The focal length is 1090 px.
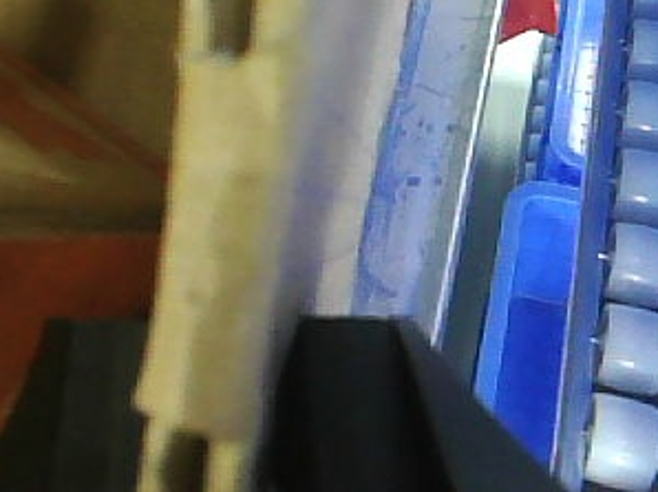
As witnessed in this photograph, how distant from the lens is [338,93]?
107 millimetres

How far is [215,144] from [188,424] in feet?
0.065

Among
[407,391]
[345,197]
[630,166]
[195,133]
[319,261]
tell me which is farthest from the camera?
[630,166]

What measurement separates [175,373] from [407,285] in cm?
31.5

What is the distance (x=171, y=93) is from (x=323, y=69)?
0.161 m

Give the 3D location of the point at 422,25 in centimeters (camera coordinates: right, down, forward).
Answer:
(3.7, -8.6, 42.2)

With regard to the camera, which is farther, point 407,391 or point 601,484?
point 601,484

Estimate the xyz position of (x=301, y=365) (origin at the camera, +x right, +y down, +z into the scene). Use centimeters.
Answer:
(-0.3, 1.0, 9.9)

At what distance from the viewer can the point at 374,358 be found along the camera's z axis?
10.2 centimetres

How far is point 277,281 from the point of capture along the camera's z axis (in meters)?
0.082

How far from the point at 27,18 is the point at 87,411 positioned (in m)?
0.186

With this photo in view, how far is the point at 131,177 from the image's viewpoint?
0.610ft

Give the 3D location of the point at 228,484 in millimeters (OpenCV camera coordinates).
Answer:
(-7, 17, 79)

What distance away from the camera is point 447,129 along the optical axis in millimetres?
405

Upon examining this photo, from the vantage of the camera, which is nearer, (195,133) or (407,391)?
(195,133)

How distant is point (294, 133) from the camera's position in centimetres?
7.7

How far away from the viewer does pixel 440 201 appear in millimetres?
398

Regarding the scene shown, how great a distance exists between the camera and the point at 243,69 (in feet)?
0.243

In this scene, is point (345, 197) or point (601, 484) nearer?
point (345, 197)

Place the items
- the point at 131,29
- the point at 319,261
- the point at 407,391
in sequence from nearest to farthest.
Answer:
the point at 407,391, the point at 319,261, the point at 131,29

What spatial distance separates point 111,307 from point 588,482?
26.2 centimetres

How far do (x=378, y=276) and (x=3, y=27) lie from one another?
17.8 centimetres

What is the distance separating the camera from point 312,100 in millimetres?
82
